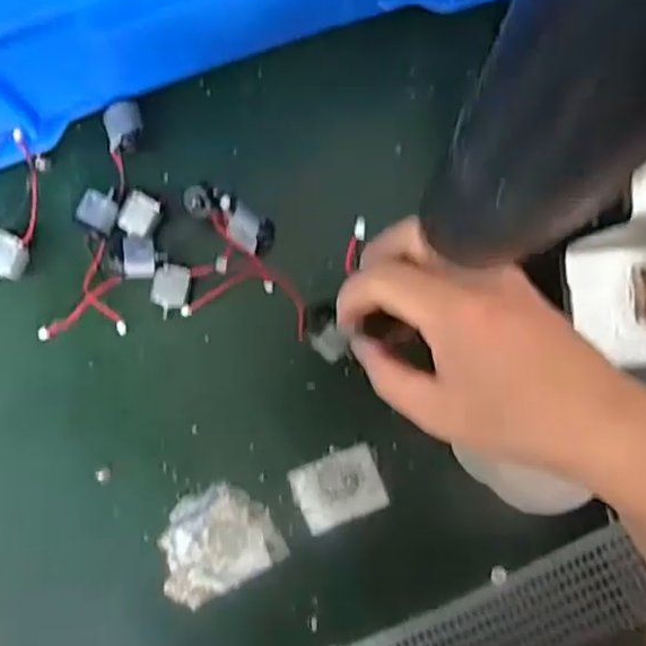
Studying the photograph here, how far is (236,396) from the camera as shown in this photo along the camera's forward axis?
0.379 meters

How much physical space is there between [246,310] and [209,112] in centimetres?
10.9

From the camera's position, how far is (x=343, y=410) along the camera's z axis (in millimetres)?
380

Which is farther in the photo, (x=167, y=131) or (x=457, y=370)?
(x=167, y=131)

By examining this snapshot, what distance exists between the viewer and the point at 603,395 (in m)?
0.254

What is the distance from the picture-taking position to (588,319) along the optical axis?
302 mm

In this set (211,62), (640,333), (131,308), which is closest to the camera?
(640,333)

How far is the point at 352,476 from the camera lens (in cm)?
37.5

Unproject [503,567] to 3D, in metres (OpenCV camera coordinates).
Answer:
(0.098, 0.133, 0.373)

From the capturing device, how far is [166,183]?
1.248 ft

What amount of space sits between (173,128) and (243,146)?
0.039 m

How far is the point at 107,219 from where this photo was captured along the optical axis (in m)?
0.366

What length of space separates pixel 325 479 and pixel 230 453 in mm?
54

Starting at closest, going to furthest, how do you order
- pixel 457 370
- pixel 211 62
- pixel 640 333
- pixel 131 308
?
pixel 457 370
pixel 640 333
pixel 211 62
pixel 131 308

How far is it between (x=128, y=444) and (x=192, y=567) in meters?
0.076

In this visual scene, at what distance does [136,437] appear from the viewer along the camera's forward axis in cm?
37.8

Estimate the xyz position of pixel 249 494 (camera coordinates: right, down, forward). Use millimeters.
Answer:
(-40, 93, 375)

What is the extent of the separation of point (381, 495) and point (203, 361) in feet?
0.398

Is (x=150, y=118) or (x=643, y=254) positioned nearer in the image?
(x=643, y=254)

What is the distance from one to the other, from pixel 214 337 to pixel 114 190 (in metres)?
0.095

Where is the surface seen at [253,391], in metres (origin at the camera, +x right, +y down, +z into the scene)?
(-0.038, 0.038, 0.379)

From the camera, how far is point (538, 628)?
0.341 m

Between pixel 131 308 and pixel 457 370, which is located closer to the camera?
pixel 457 370
